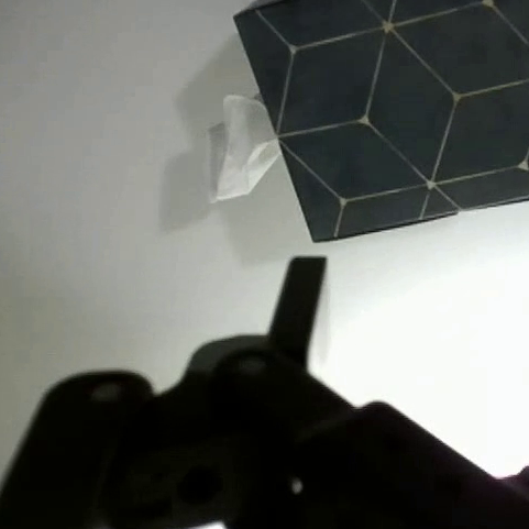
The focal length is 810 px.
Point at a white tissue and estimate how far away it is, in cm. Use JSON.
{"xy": [243, 150], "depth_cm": 49.4}
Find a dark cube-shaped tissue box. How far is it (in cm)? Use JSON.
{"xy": [416, 90], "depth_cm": 34.6}
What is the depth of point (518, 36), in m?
0.331
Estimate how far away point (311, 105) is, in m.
0.355
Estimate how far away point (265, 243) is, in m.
0.523
